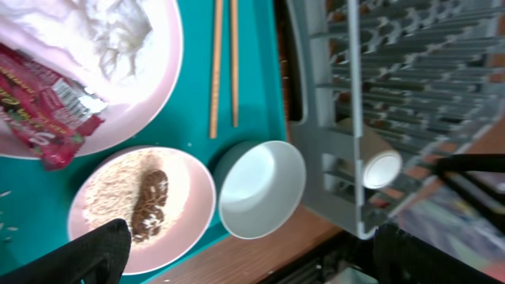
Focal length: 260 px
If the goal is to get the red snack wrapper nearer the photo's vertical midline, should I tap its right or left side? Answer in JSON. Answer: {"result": "left"}
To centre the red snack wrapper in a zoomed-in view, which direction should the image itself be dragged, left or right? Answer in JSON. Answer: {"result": "right"}
